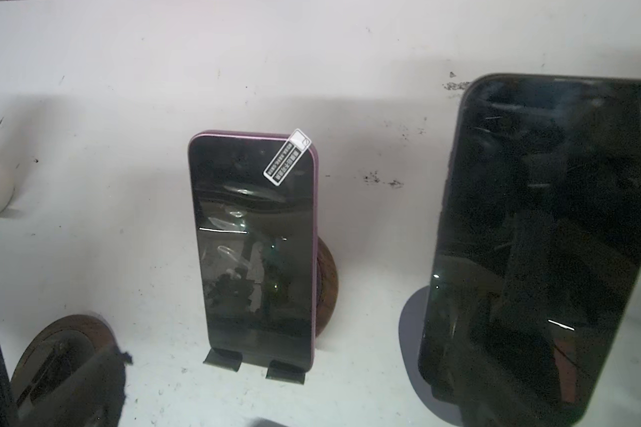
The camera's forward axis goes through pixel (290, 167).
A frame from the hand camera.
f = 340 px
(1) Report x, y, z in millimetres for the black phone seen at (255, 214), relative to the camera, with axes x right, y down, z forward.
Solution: (-20, 23, 184)
